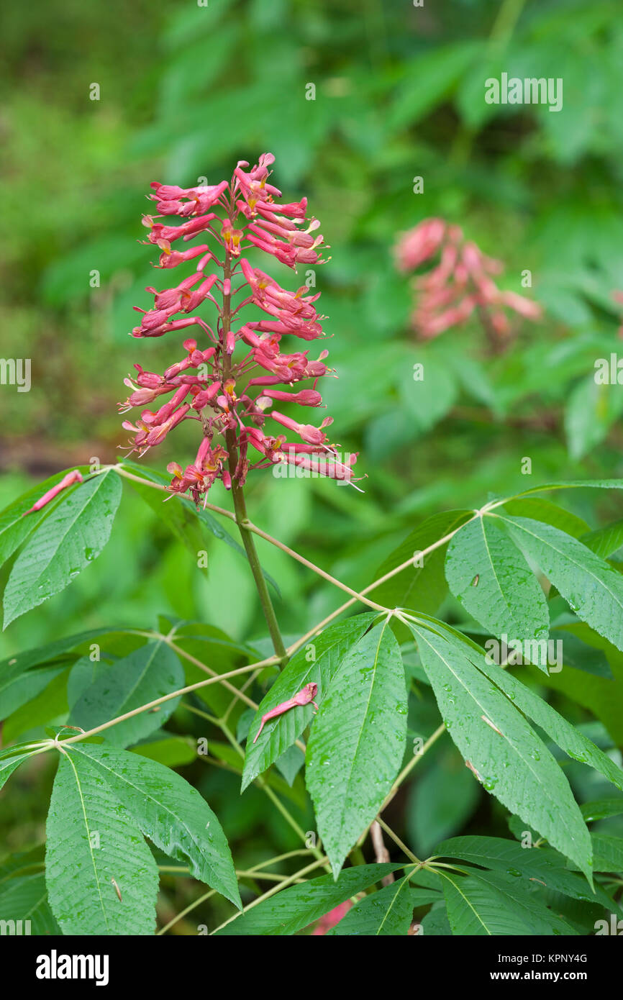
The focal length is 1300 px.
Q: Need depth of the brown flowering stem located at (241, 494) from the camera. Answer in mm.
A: The depth is 633 mm.
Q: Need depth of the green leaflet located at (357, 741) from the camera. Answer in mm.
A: The depth is 550 mm.
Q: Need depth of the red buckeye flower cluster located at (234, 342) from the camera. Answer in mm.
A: The depth is 628 mm.
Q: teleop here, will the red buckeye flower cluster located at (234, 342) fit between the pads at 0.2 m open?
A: Yep.
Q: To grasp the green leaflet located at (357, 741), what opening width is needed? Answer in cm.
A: About 4.0 cm.
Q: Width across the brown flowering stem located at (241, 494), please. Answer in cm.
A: It measures about 0.5 cm.
